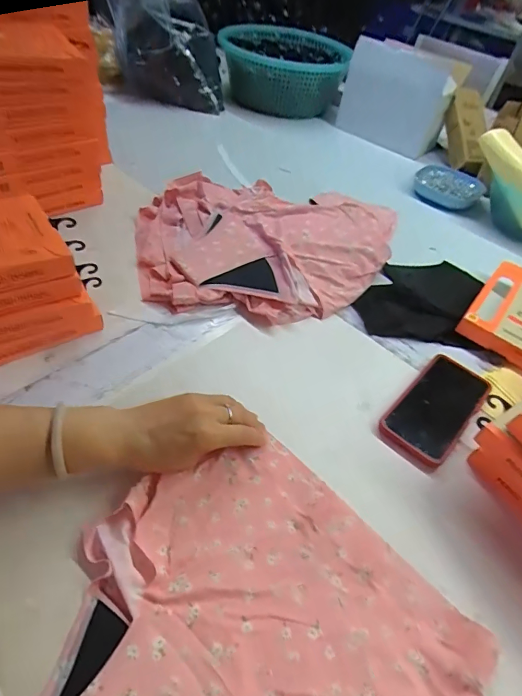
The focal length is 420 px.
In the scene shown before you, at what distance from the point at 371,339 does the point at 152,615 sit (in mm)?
424

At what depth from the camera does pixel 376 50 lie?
1.08 meters

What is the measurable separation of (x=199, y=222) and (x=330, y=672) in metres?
0.59

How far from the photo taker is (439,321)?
634mm

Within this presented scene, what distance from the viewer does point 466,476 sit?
0.46 meters

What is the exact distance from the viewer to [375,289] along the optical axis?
64.8cm

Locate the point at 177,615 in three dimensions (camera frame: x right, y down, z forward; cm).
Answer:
(-6.8, 21.7, 33.5)

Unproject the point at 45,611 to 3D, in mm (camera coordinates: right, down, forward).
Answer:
(-169, 207, 324)

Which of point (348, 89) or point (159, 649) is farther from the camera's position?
point (348, 89)

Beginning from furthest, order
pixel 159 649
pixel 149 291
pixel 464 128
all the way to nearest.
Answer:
pixel 464 128 → pixel 149 291 → pixel 159 649

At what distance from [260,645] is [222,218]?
0.56m

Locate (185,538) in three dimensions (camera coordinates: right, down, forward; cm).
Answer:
(-6.8, 17.2, 37.5)

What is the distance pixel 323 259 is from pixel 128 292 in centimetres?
28.8

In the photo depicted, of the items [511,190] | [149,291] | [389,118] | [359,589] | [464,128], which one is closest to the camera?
[359,589]

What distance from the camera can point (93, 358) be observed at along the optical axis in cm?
50.6

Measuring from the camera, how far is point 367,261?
0.65 meters

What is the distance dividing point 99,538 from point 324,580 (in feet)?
0.66

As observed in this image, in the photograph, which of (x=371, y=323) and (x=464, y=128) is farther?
(x=464, y=128)

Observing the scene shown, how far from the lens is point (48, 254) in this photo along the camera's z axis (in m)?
0.44

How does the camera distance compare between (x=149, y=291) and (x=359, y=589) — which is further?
(x=149, y=291)

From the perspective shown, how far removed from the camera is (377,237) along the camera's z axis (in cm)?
66.0

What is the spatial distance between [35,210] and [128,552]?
382mm

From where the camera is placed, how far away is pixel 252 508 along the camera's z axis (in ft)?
1.33
